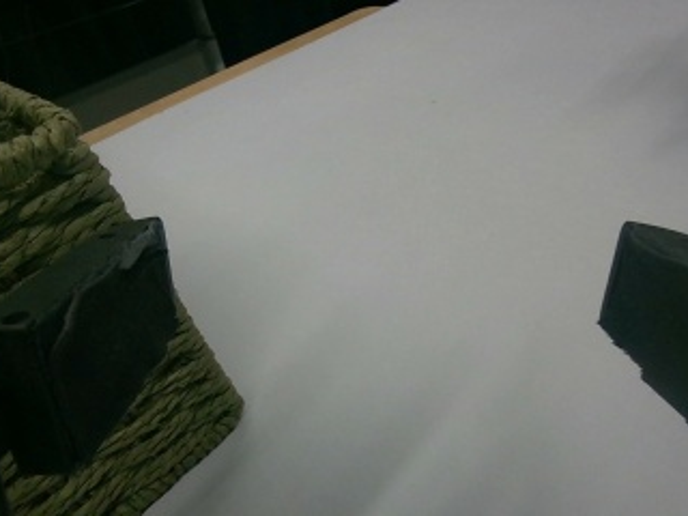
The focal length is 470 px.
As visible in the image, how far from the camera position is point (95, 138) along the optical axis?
0.45m

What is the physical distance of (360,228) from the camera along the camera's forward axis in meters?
0.26

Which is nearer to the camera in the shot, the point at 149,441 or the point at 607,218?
the point at 149,441

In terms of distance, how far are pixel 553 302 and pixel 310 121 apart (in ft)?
0.82

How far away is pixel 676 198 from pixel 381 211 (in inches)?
5.92

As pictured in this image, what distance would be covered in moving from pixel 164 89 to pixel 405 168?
1.72m

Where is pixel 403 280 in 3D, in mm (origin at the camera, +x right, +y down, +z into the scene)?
(28, 11, 219)

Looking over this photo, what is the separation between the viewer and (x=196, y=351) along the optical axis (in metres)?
0.15

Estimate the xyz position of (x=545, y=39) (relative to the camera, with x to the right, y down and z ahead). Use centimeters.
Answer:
(19.0, -20.6, 43.4)

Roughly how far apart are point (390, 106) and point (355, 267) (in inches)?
7.62

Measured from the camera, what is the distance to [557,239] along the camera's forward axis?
223mm

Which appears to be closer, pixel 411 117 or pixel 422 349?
pixel 422 349

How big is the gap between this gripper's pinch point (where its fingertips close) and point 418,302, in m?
0.10

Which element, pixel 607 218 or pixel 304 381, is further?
pixel 607 218

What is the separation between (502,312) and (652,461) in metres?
0.07

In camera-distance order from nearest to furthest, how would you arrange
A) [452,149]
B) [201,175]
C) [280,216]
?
[280,216] → [452,149] → [201,175]

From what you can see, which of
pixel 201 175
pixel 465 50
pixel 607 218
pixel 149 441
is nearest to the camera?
pixel 149 441

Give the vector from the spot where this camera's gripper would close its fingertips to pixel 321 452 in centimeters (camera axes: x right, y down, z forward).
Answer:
(-2.0, 6.6, 5.1)

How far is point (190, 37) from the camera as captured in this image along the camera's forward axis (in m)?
1.81

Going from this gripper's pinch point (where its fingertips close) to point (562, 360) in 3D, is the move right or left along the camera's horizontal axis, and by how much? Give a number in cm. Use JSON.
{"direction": "right", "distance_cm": 6.9}

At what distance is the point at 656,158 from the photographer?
0.26 meters

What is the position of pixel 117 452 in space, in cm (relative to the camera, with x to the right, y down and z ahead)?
(-6.8, 5.9, 14.1)

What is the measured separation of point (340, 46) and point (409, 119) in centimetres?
22.9

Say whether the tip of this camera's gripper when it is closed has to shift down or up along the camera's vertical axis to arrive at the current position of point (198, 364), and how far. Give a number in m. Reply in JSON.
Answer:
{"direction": "down", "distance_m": 0.032}

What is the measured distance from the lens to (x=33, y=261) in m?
0.11

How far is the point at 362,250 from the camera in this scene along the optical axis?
0.24 m

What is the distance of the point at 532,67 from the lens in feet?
1.27
